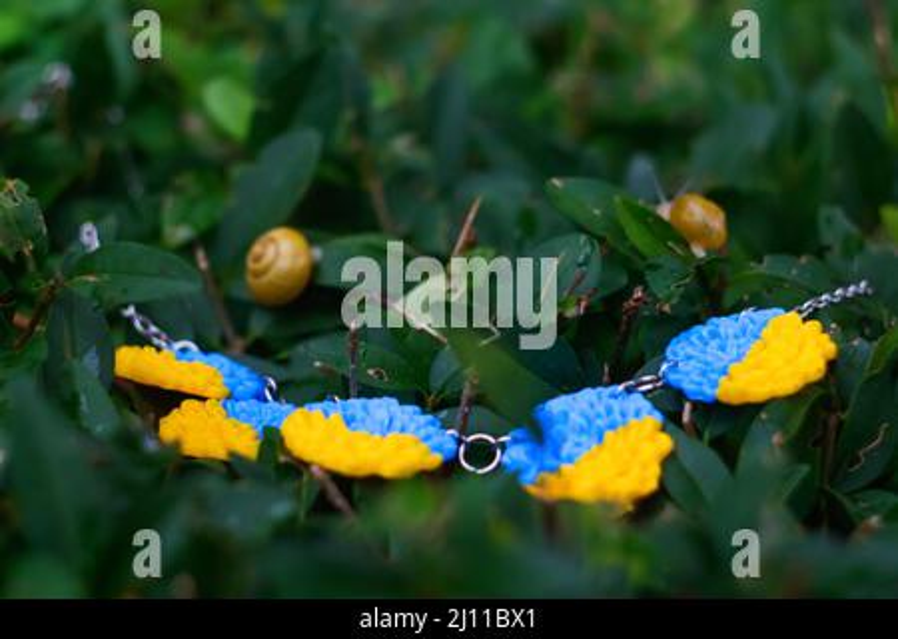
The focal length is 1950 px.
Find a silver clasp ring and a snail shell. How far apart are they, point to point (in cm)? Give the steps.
Silver clasp ring: pixel (489, 442), depth ≈ 39.6 cm
Snail shell: pixel (278, 266), depth ≈ 46.3 cm
Gap across the image ≈ 6.1 cm
Depth gap = 46.3 - 39.6 = 6.7 cm
Distance = √(gap across the image² + depth gap²) = √(6.1² + 6.7²) = 9.1 cm
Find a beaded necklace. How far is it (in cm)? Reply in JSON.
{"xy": [537, 458], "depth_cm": 38.2}
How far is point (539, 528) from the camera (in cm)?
34.6
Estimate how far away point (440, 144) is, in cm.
56.4
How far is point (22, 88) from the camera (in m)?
0.53
